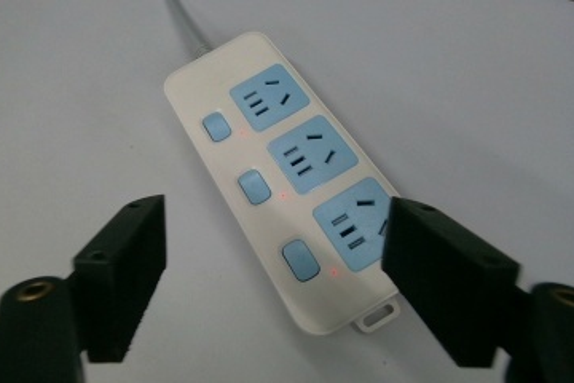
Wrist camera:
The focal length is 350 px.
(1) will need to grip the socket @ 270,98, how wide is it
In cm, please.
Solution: 3.3 centimetres
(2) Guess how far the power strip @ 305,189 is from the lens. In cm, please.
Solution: 16.6 centimetres
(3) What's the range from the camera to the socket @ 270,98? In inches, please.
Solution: 7.4 inches
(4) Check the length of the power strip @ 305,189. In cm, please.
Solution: 17.3 centimetres
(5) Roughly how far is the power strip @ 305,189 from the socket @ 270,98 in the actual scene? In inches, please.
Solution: 2.2 inches
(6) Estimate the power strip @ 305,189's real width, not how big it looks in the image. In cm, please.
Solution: 6.9 centimetres
